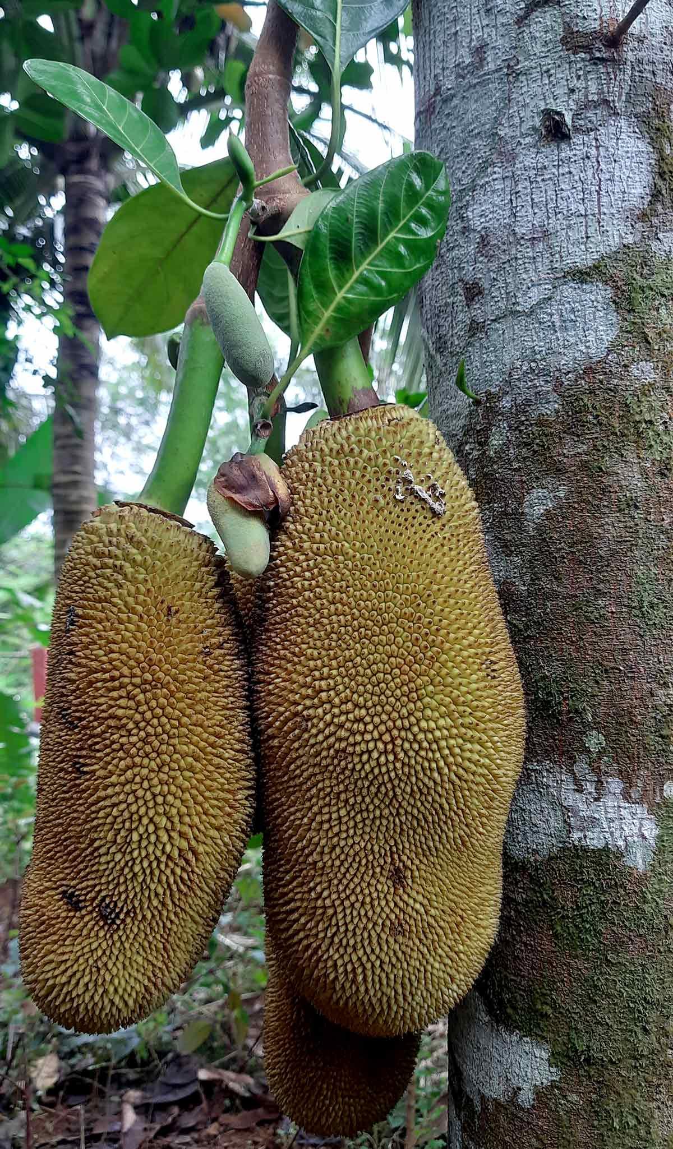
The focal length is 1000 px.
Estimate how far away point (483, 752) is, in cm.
59.0
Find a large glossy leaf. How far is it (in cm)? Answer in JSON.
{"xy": [370, 248], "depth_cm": 66.0}
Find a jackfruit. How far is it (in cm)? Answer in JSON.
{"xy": [382, 728], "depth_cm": 57.4}
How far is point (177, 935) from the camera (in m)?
0.583
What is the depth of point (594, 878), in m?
0.615
